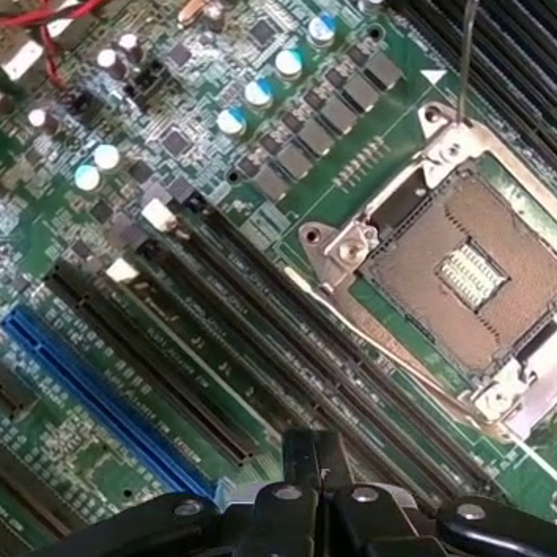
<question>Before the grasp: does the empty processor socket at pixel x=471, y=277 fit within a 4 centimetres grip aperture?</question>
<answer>No.</answer>
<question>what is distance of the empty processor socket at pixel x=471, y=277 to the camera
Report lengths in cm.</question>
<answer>About 20.8 centimetres.</answer>
